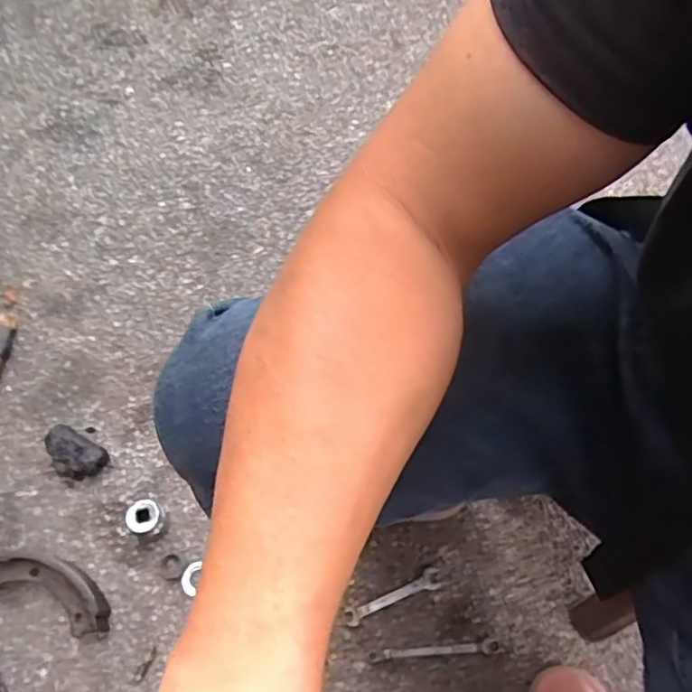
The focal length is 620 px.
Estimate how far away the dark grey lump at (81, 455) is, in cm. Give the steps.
Edge pixels: (44, 437), (100, 472)
True size parallel to the image plane ≈ 7.6 cm
Size in pixels = √((100 - 44)² + (472 - 437)²) = 66 px
Depth = focal length × true size / size in pixels = 620 × 7.6 / 66 = 71.4 cm
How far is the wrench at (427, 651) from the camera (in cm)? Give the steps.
Edge pixels: (368, 659), (500, 645)
True size parallel to the image plane ≈ 14.1 cm
Size in pixels = √((500 - 368)² + (659 - 645)²) = 133 px
Depth = focal length × true size / size in pixels = 620 × 14.1 / 133 = 65.7 cm
